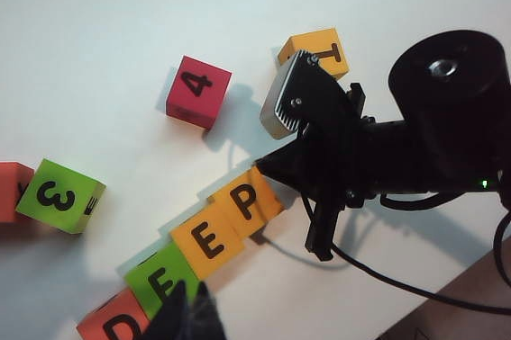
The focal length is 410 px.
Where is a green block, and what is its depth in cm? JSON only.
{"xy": [61, 196], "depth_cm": 35.2}
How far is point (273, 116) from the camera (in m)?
0.277
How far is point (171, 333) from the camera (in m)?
0.080
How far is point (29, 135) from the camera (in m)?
0.407
